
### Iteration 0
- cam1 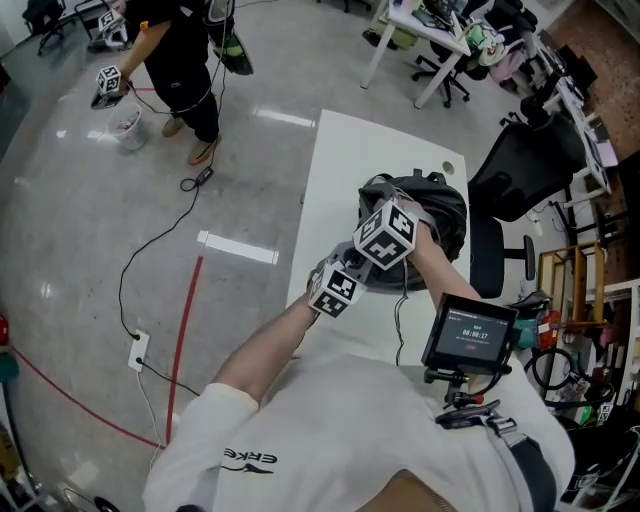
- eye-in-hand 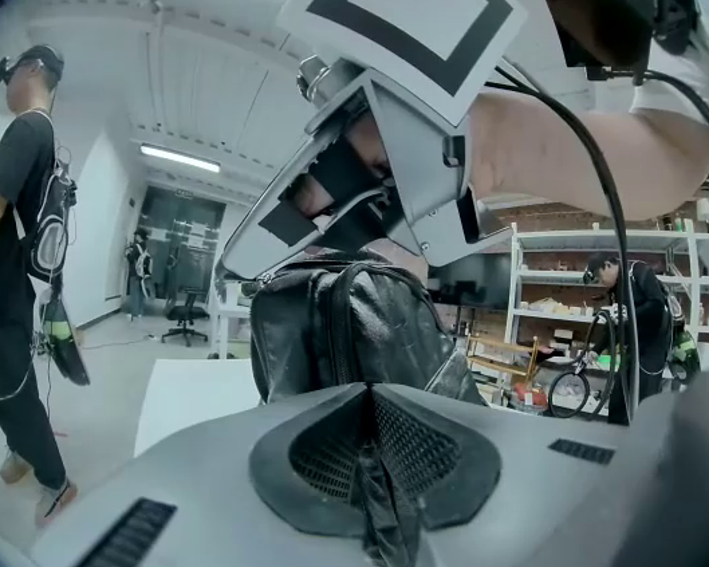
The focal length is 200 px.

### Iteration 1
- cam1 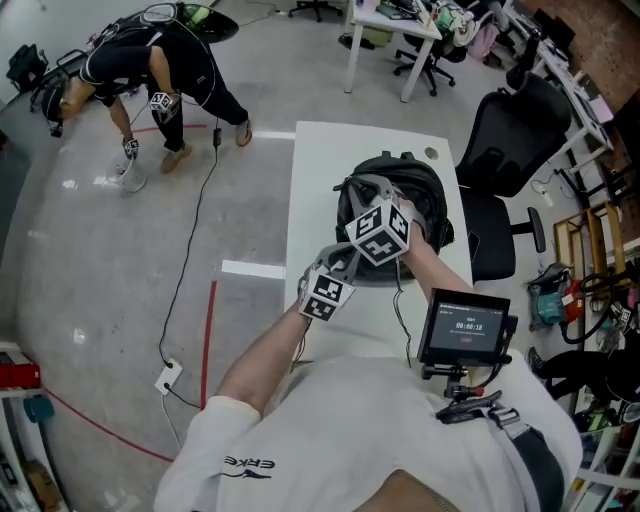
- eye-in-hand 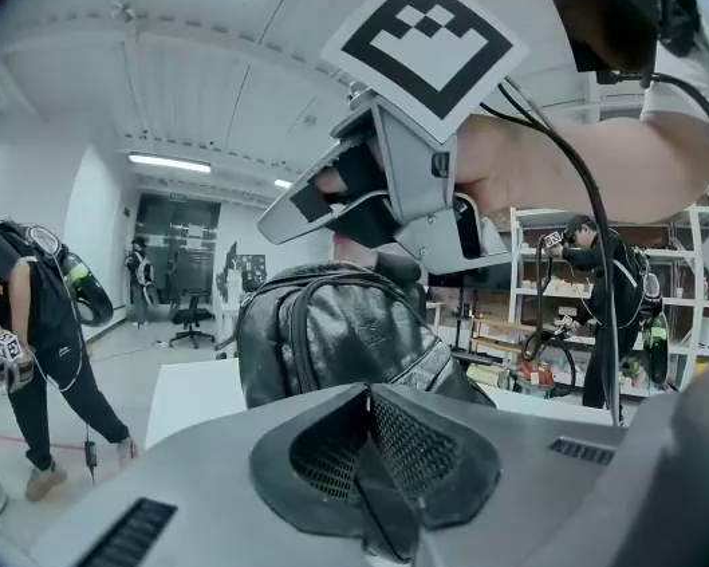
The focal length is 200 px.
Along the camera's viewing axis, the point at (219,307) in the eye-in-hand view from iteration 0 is 1.36 m out.
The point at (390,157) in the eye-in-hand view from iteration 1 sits 0.08 m from the camera.
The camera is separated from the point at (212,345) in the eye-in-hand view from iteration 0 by 2.14 m.
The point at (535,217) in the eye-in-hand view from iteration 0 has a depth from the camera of 2.14 m.
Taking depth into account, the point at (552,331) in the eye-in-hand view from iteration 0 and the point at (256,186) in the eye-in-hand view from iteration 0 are 5.33 m apart.
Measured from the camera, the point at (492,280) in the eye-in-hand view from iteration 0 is 2.23 m away.
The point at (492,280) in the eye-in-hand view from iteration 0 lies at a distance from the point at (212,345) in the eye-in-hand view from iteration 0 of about 3.54 m.
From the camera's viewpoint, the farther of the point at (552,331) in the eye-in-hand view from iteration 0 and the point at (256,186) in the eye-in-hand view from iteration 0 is the point at (256,186) in the eye-in-hand view from iteration 0.
